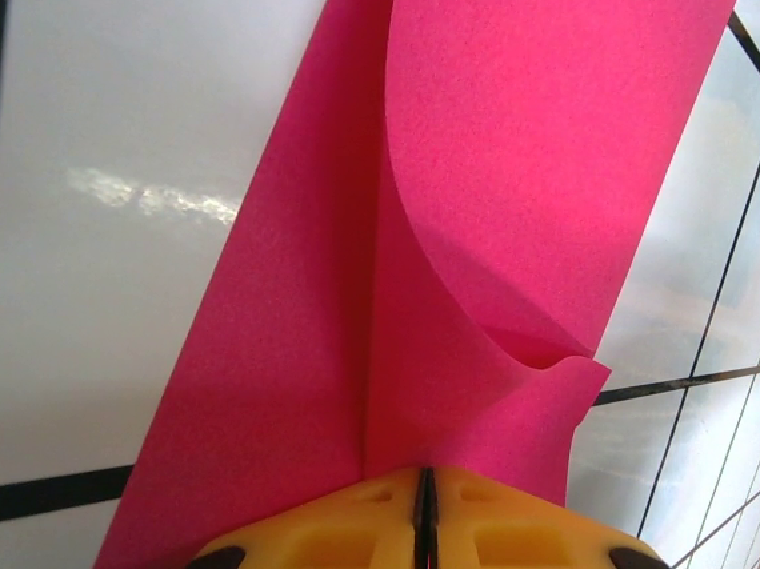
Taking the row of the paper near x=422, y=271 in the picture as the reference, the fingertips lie below it.
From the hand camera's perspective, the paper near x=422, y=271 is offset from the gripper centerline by 4.1 cm up.
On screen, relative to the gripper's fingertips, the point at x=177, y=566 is lower.
